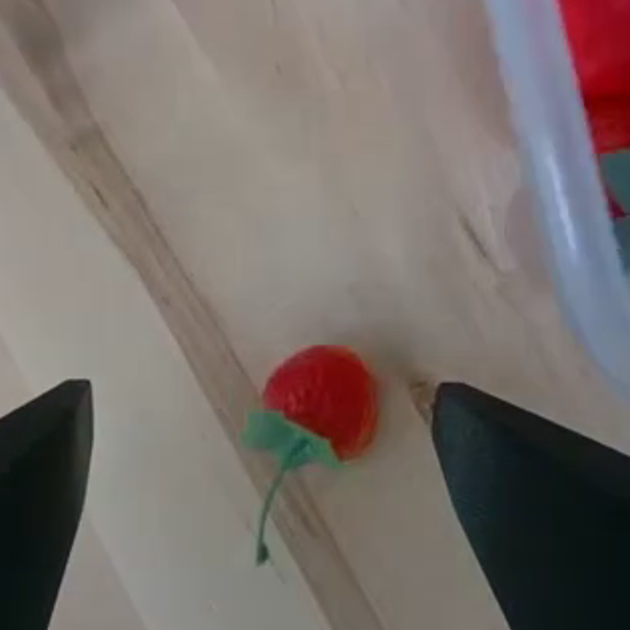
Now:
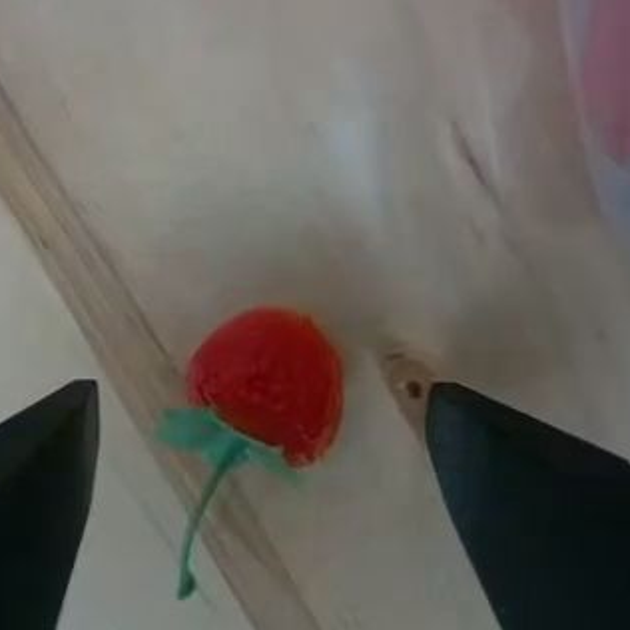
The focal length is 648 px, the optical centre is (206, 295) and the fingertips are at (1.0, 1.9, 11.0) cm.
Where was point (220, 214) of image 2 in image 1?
[289, 279]
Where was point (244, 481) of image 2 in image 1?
[306, 476]
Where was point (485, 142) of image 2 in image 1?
[484, 223]
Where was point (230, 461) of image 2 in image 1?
[294, 456]
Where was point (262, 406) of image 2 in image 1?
[318, 415]
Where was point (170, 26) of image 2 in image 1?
[253, 148]
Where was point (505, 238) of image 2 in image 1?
[502, 292]
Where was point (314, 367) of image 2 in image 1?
[356, 387]
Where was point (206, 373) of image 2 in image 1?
[278, 392]
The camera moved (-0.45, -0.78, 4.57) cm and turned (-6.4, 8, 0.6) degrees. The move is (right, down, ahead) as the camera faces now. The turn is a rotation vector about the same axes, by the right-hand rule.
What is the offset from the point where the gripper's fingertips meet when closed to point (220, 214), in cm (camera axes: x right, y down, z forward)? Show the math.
In image 1: (289, 279)
Lens distortion: small
Without the rotation = (289, 279) rotated by (6.4, -8, -0.6) degrees = (198, 206)
Disparity in x = 198 - 220 = -22 px
Pixels from centre = 198 - 206 = -8 px
Depth = (focal length * move right - pixels from centre * move ahead) / disparity = (648 * (-0.45) - (-8) * 4.57) / (-22) = (-291.6 - (-36.56)) / (-22) = -255.04 / (-22) = 11.6 cm
Right of the camera = (x - centre x) * depth / focal length = (220 - 206) * 11.6 / 648 = 0.3 cm
Down from the camera = (y - centre y) * depth / focal length = (214 - 295) * 11.6 / 648 = -1.4 cm
Offset = (right, down, depth) - fingertips = (0.3, -1.4, 11.6) - (1.0, 1.9, 11.0) = (-0.7, -3.3, 0.6) cm
If I closed now, would that point be between the fingertips? no
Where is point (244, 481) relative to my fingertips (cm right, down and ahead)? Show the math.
In image 1: (306, 476)
Lens distortion: small
Without the rotation = (306, 476) rotated by (6.4, -8, -0.6) degrees = (215, 398)
Disparity in y = 398 - 481 = -83 px
Pixels from centre = 398 - 295 = 103 px
Depth = (focal length * move down - pixels from centre * move ahead) / disparity = (648 * (-0.78) - 103 * 4.57) / (-83) = (-505.44 - 470.71) / (-83) = -976.15 / (-83) = 11.8 cm
Right of the camera = (x - centre x) * depth / focal length = (244 - 206) * 11.8 / 648 = 0.7 cm
Down from the camera = (y - centre y) * depth / focal length = (481 - 295) * 11.8 / 648 = 3.4 cm
Offset = (right, down, depth) - fingertips = (0.7, 3.4, 11.8) - (1.0, 1.9, 11.0) = (-0.3, 1.5, 0.8) cm
If I closed now, would that point be between the fingertips? maybe
